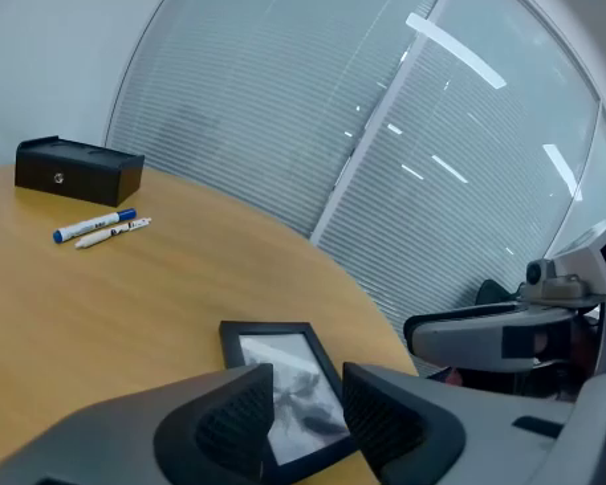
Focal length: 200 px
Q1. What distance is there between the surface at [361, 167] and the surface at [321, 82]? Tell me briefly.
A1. Measured in 3D, the distance from the surface at [361, 167] to the surface at [321, 82] is 34.8 cm.

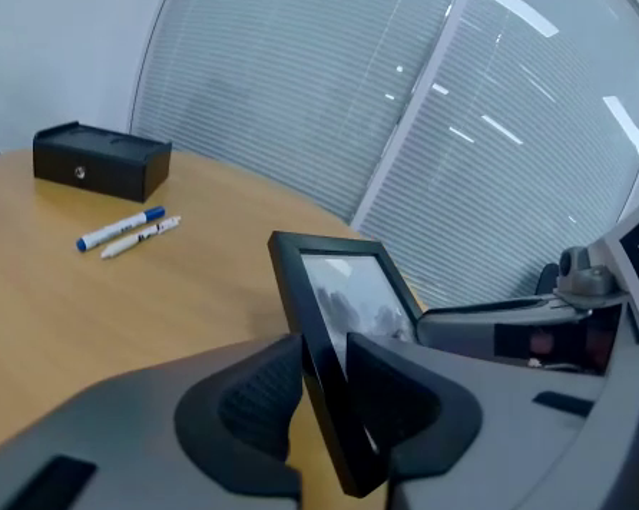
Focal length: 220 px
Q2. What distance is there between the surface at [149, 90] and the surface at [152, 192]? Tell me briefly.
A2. Measured in 3D, the distance from the surface at [149, 90] to the surface at [152, 192] is 81.4 cm.

